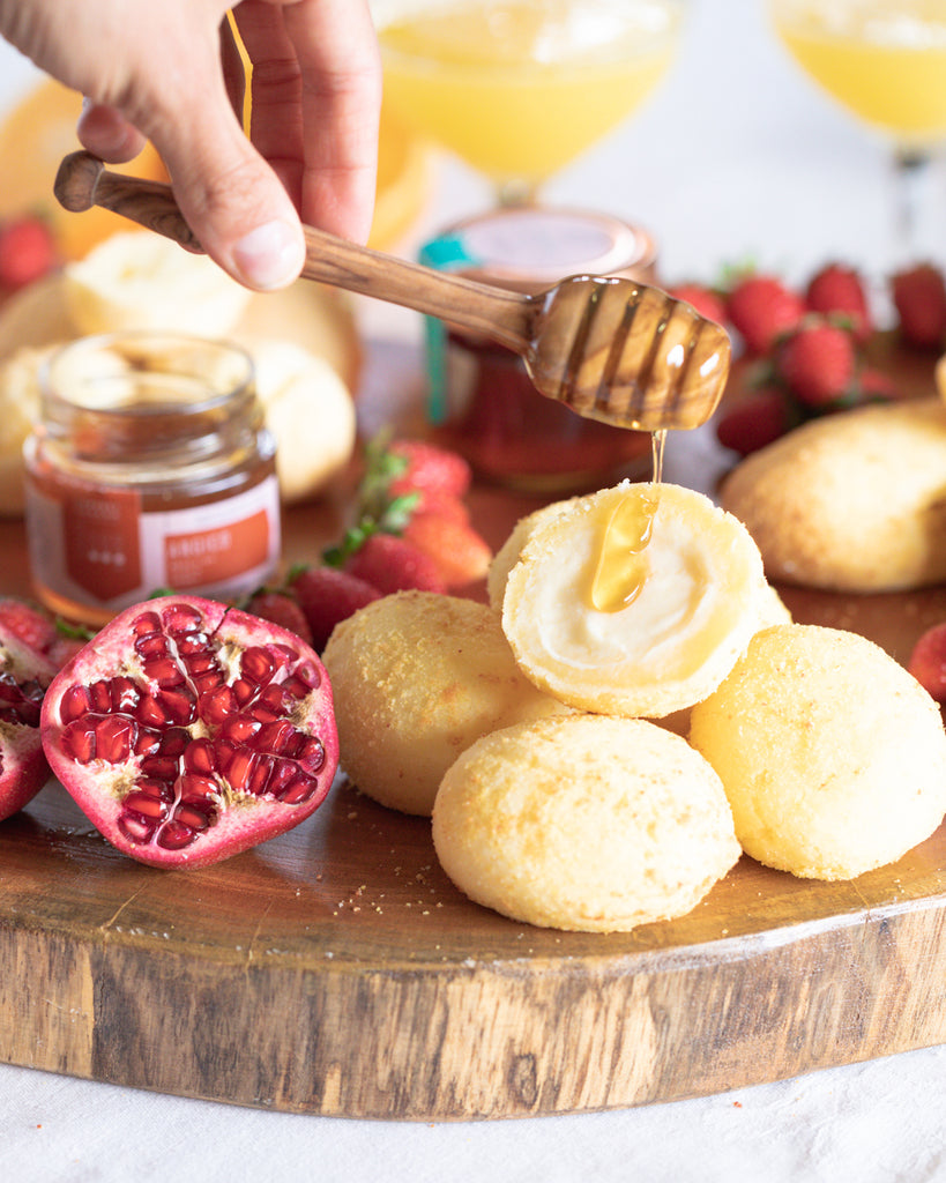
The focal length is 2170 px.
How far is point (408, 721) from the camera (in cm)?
50.2
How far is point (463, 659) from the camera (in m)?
0.51
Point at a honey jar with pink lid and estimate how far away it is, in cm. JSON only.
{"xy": [499, 377], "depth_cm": 66.0}
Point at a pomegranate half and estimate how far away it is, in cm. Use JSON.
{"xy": [191, 730], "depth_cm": 48.6}
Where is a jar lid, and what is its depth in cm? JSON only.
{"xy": [539, 246], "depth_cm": 66.0}
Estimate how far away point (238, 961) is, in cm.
46.6
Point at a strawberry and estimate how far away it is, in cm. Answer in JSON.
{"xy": [394, 565], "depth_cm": 58.5}
